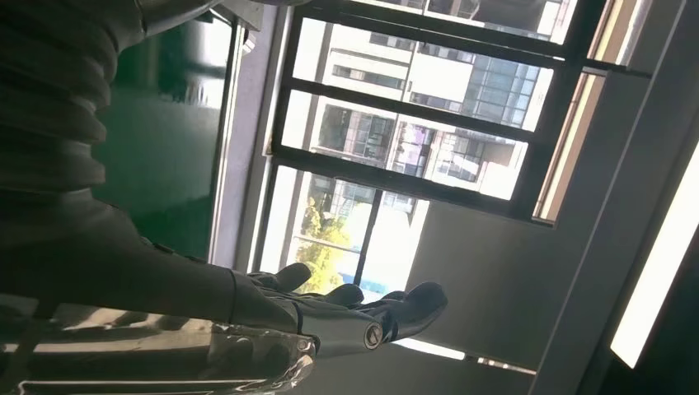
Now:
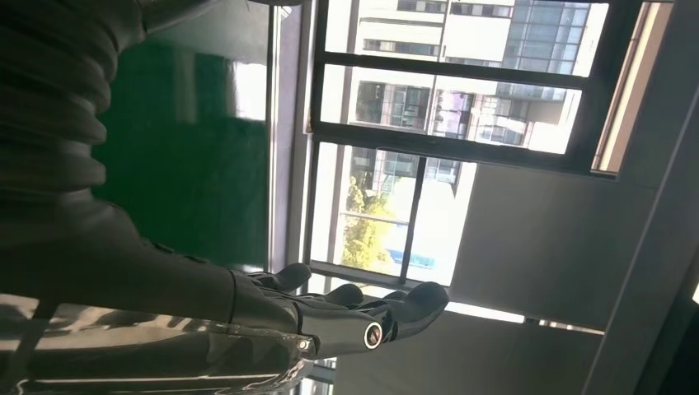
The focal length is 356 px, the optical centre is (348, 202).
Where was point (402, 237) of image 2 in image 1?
[354, 264]
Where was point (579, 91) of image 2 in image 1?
[525, 143]
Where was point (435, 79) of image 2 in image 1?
[398, 115]
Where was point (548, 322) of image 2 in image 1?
[486, 361]
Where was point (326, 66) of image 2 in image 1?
[292, 91]
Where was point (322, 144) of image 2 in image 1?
[281, 167]
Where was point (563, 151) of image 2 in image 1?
[508, 198]
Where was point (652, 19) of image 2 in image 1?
[589, 87]
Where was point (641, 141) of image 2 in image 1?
[577, 194]
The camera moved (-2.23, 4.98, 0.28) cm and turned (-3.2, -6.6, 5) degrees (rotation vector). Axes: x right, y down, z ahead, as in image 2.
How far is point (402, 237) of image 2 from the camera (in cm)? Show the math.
Match in image 1: (354, 264)
Lens distortion: small
With the camera's turn undone = (354, 264) rotated by (3.2, 6.6, -5) degrees = (400, 242)
Disparity in y = 242 - 237 = 5 px, too small to triangulate
Depth: about 266.0 cm
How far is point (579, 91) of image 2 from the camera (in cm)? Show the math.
Match in image 1: (525, 143)
Lens distortion: small
With the camera's turn undone = (525, 143) rotated by (3.2, 6.6, -5) degrees = (575, 99)
Disparity in y = 99 - 91 = 8 px, too small to triangulate
Depth: about 217.5 cm
